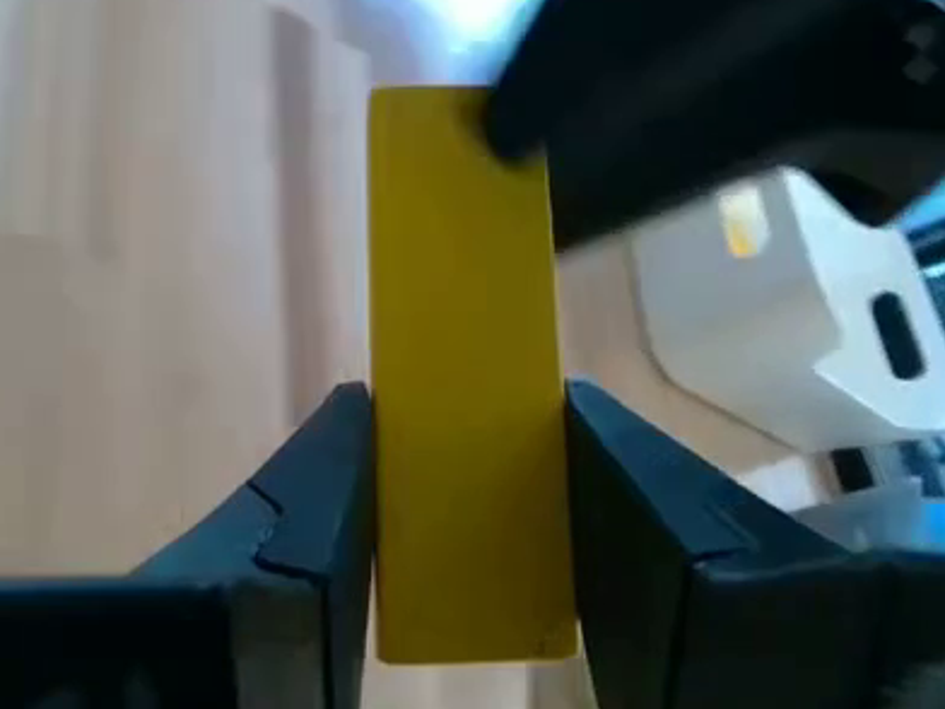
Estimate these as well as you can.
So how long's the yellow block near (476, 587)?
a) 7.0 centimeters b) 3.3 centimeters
a
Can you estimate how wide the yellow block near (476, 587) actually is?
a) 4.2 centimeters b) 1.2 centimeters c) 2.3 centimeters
c
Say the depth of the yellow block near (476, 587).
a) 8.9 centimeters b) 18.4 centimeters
a
